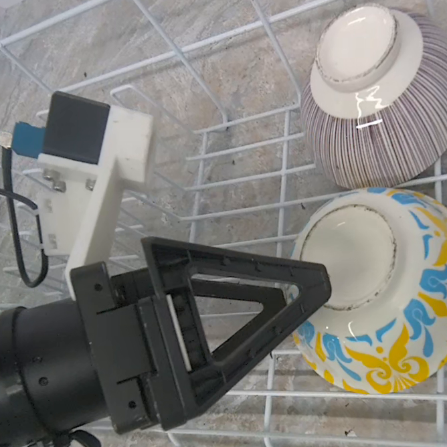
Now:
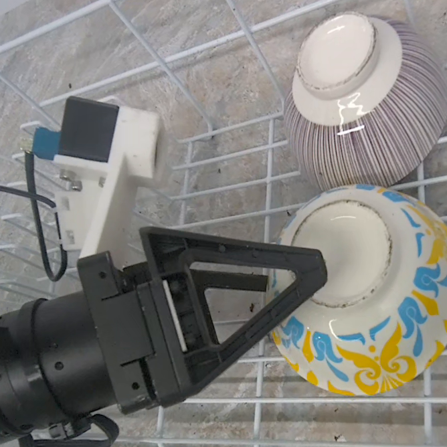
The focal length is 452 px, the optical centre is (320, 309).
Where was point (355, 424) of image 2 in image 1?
[366, 420]
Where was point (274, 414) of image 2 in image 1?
[284, 407]
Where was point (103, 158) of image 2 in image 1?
moved
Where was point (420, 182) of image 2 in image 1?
[437, 177]
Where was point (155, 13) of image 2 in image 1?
[172, 3]
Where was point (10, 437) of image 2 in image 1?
moved
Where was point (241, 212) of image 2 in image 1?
[254, 204]
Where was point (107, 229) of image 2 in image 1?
moved
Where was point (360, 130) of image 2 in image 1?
[378, 123]
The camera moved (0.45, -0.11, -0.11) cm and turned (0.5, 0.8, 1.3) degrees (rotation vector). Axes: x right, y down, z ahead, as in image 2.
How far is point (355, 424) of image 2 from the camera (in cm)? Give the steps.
In image 1: (366, 420)
Lens distortion: small, but non-square pixels can throw off triangulation
Depth by eye ≈ 29.2 cm
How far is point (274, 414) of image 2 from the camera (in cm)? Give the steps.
In image 1: (284, 407)
Lens distortion: small, but non-square pixels can throw off triangulation
Depth by eye ≈ 31.8 cm
